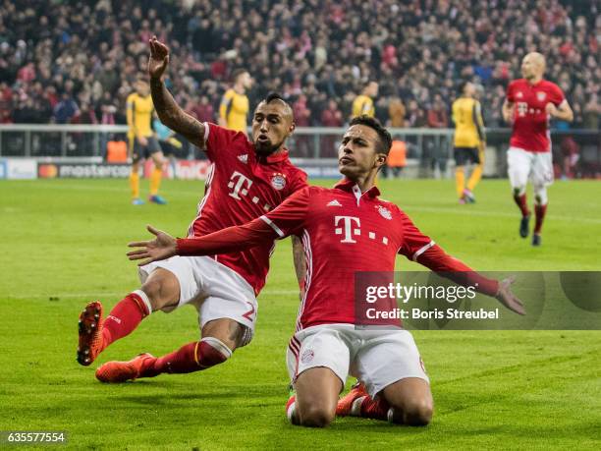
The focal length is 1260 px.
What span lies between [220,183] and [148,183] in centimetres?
2204

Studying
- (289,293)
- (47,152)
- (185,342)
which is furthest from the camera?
(47,152)

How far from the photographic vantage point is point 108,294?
11.5 metres

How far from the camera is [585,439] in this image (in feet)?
19.4

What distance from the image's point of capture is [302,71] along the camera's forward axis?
35688mm

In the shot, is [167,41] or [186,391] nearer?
[186,391]

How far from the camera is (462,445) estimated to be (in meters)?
5.83

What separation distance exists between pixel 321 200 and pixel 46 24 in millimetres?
28201

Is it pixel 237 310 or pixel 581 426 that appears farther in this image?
pixel 237 310

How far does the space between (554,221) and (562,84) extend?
19056 mm

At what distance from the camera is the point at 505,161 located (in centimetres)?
3497

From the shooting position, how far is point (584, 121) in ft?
122

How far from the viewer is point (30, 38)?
33.2 metres

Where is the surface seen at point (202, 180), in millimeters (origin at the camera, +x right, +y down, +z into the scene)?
(-2452, -1134, 31578)

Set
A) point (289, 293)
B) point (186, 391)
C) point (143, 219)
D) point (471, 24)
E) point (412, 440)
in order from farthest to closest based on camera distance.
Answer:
1. point (471, 24)
2. point (143, 219)
3. point (289, 293)
4. point (186, 391)
5. point (412, 440)

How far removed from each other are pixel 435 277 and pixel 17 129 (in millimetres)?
25083

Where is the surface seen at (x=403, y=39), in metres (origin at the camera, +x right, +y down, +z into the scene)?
(3.19, -5.77, 39.12)

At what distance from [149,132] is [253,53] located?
1276 centimetres

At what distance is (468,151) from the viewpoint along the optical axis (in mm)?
25297

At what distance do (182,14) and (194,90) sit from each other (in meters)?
3.21

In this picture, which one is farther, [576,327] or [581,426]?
[576,327]

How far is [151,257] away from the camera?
6.18 meters

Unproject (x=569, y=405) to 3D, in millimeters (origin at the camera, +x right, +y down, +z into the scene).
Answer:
(1451, 971, 6797)
